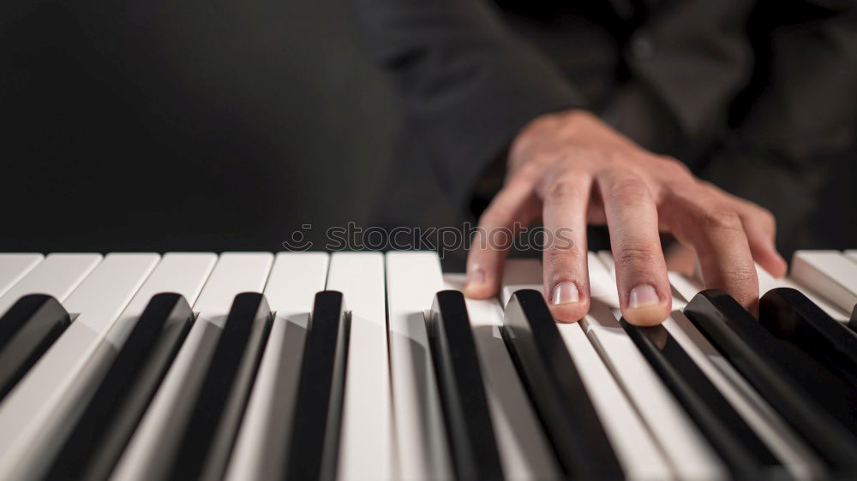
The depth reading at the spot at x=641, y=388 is 0.271 m.
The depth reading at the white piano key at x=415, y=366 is 0.287 m.
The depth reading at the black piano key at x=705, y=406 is 0.258 m.
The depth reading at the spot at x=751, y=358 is 0.280 m.
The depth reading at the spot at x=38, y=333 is 0.292 m.
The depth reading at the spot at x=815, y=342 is 0.295 m.
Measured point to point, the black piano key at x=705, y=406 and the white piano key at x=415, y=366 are 0.089 m apart.
